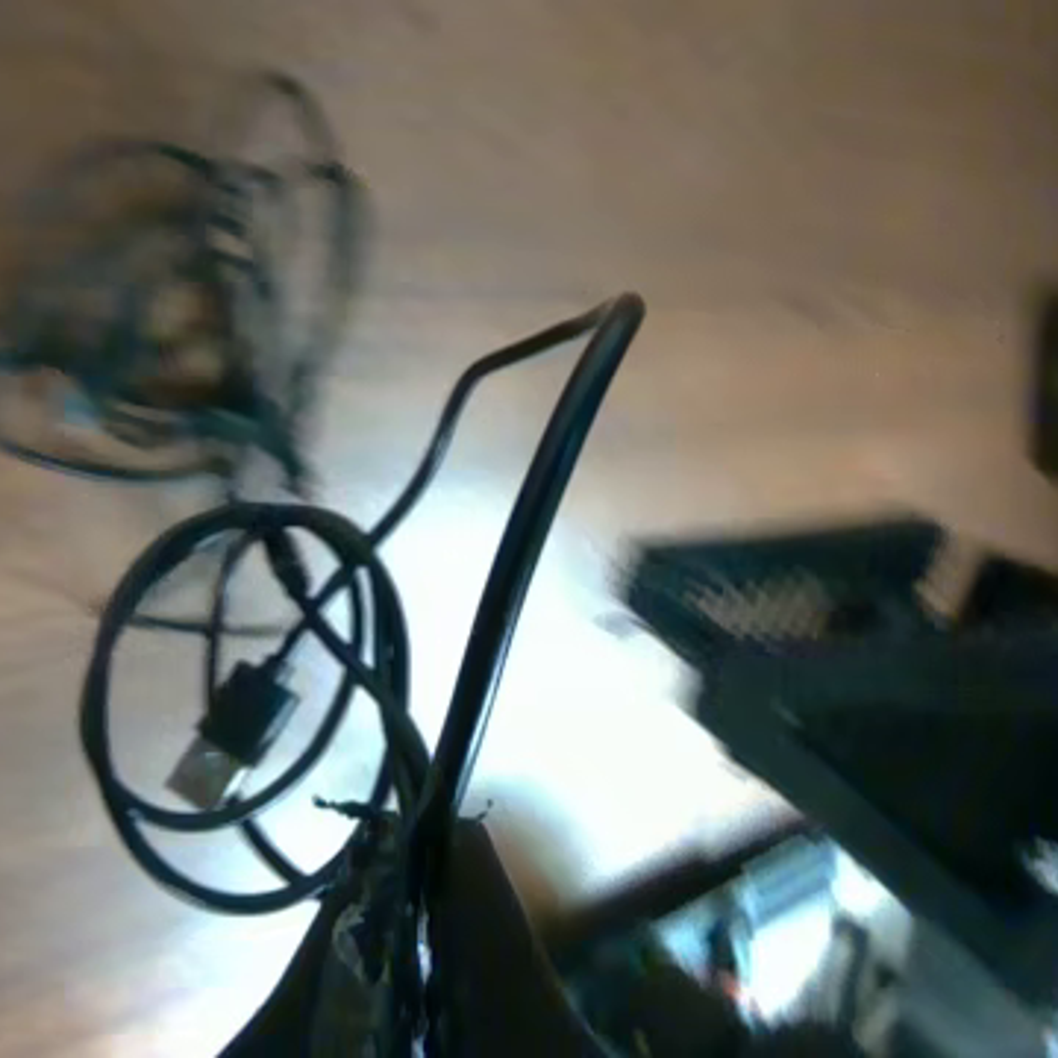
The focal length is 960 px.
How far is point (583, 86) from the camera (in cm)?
37.5
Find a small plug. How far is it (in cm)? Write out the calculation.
Location: (254, 703)
Opposite edges: (191, 800), (275, 669)
Apparent size = √((275 - 191)² + (800 - 669)²) = 156 px
Actual size ≈ 5.9 cm
Distance from the camera = focal length × actual size / apparent size = 960 × 5.9 / 156 = 36.3 cm
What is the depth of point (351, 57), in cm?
32.1
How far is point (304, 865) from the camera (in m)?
0.401
